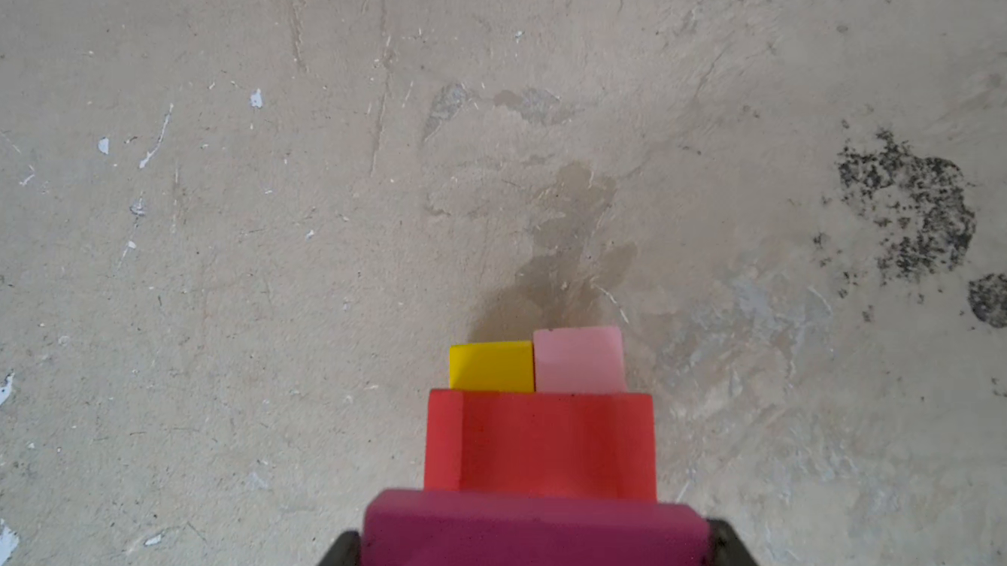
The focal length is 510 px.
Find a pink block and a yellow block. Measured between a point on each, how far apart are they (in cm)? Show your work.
Pink block: at (577, 355), depth ≈ 16.7 cm
Yellow block: at (498, 364), depth ≈ 16.9 cm
Offset across the image ≈ 2.6 cm
Depth offset = 16.9 − 16.7 = 0.2 cm
Straight-line distance = √(offset across the image² + depth offset²) = √(2.6² + 0.2²) = 2.6 cm
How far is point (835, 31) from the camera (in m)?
0.215
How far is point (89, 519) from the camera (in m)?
0.196
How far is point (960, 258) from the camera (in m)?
0.194
